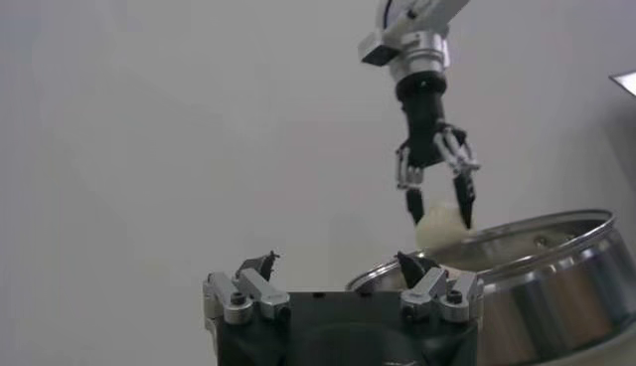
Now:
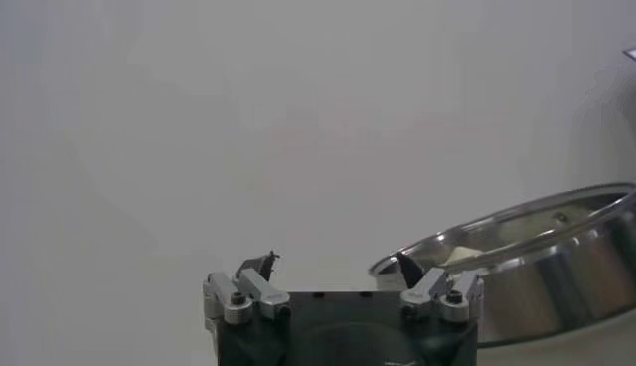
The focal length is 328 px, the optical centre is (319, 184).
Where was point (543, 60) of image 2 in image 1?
[533, 81]
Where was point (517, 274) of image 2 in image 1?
[493, 300]
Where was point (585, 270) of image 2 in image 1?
[561, 299]
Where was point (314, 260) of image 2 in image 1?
[296, 270]
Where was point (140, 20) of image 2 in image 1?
[132, 18]
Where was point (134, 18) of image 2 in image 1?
[126, 16]
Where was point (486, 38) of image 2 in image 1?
[479, 56]
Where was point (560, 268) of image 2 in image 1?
[536, 296]
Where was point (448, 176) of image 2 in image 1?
[435, 192]
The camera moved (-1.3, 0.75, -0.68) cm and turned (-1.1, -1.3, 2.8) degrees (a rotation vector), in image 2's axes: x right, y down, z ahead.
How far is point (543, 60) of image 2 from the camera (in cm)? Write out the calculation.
Match in image 1: (533, 81)
Lens distortion: small
Without the rotation = (533, 81) rotated by (1.1, 1.3, -2.8) degrees = (540, 62)
Shift in x = 540 − 543 = -3 px, too small to triangulate
Depth ≈ 81.9 cm
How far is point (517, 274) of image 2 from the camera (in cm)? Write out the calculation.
Match in image 1: (493, 300)
Lens distortion: small
Without the rotation = (493, 300) rotated by (1.1, 1.3, -2.8) degrees = (507, 286)
Shift in y = 286 − 274 = 12 px
Pixels from centre = 286 − 184 = 102 px
Depth = (focal length × move down − pixels from centre × move ahead) / shift = (328 × 0.75 − 102 × (-0.68)) / 12 = (246 − (-69.36)) / 12 = 315.36 / 12 = 26.3 cm
